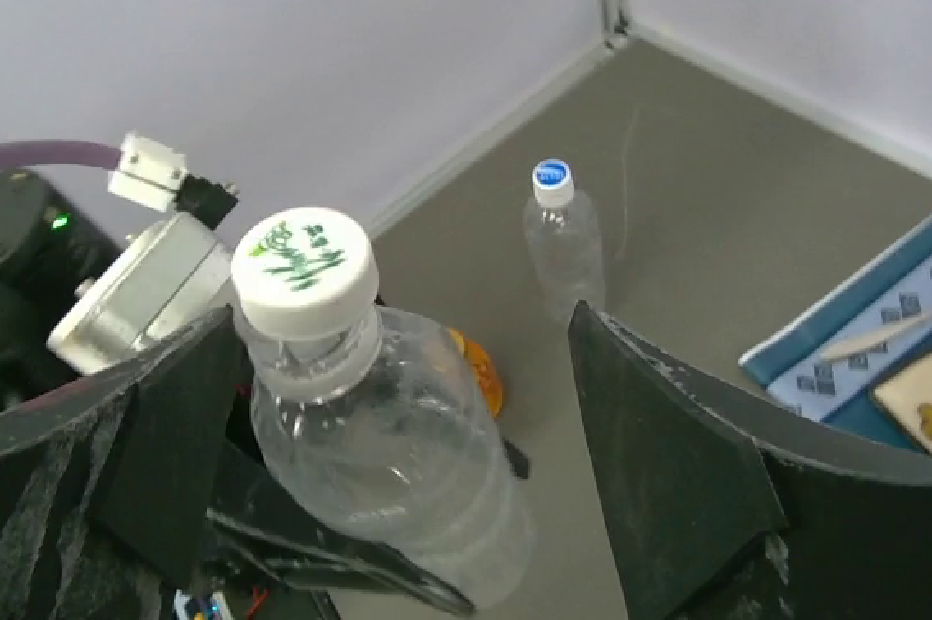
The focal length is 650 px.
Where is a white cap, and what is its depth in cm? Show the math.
Position in the image: (552, 177)
Edge pixels: (552, 159), (552, 207)
Span in the image = 207 - 159 = 48 px
Real span ≈ 3.7 cm
Distance from the camera = focal length · real span / span in the image = 650 · 3.7 / 48 = 50.1 cm
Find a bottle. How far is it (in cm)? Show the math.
Position in the image: (563, 238)
Edge pixels: (528, 250), (598, 232)
Span in the image = √((598 - 528)² + (250 - 232)²) = 72 px
Real span ≈ 6.1 cm
Distance from the camera = focal length · real span / span in the image = 650 · 6.1 / 72 = 55.1 cm
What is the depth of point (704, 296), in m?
0.63
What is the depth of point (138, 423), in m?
0.09
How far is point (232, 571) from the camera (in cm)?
55.2
